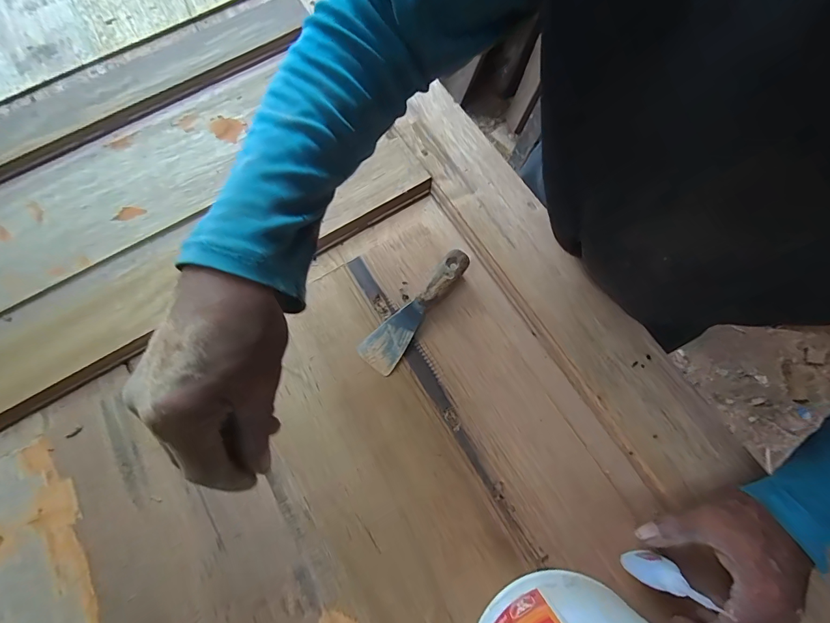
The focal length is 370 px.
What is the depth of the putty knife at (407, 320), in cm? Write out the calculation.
Edges: (469, 261), (369, 365)
Actual size across the view ≈ 16.4 cm
Size in pixels = sqrt((469 - 369)^2 + (365 - 261)^2) = 144 px
Distance = focal length * actual size / size in pixels = 370 * 16.4 / 144 = 42.1 cm
